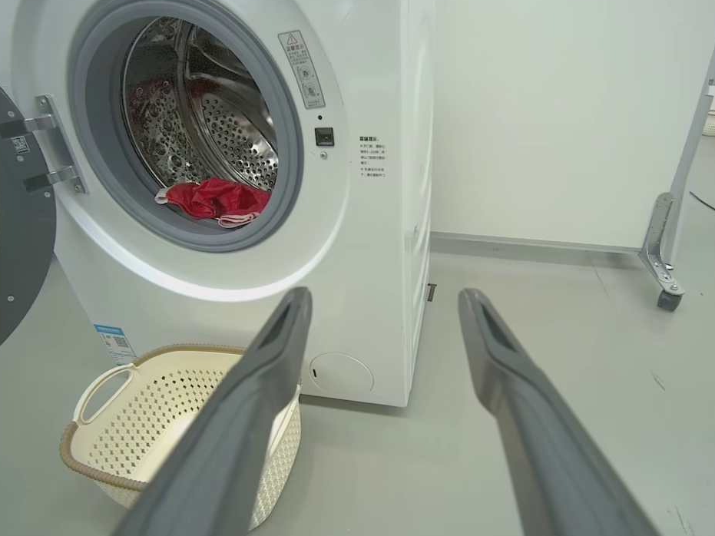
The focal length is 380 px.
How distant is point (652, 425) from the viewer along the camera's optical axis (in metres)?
0.592

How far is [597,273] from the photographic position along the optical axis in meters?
1.012

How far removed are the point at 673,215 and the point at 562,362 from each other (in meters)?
0.506

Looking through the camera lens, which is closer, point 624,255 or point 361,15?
point 361,15

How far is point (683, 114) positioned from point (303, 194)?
854 mm

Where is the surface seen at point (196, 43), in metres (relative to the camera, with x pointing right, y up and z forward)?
(-0.328, 0.458, 0.800)

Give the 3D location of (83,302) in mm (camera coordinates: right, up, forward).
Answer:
(-480, -59, 667)

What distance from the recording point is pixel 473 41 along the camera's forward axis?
831 mm

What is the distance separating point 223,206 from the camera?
681mm

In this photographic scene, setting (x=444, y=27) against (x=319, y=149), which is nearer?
(x=319, y=149)

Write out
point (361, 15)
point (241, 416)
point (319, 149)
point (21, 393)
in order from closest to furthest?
point (241, 416) < point (361, 15) < point (319, 149) < point (21, 393)

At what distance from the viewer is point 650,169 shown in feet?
2.811

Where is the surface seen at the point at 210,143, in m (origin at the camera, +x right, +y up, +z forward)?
(-0.342, 0.292, 0.911)

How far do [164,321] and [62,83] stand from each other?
1.181ft

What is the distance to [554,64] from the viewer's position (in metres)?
0.811

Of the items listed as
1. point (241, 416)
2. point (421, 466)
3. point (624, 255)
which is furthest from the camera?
point (624, 255)

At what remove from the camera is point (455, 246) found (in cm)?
120.0

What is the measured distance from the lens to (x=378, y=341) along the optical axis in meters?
0.564

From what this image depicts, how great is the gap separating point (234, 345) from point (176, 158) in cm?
43.9

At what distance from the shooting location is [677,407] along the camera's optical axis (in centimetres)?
61.8

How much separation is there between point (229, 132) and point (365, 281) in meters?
0.577

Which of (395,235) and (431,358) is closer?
(395,235)

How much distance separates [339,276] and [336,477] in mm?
305
